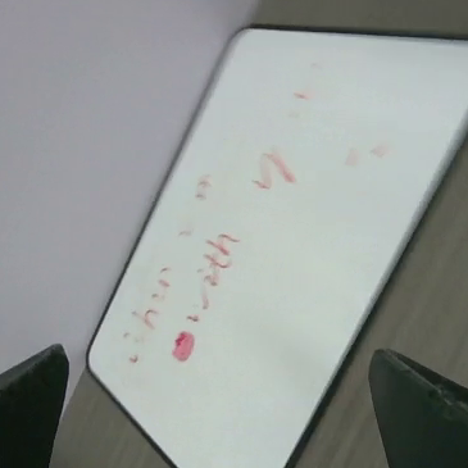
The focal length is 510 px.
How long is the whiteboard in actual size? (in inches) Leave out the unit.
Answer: 15.7
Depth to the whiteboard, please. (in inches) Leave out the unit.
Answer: 15.7
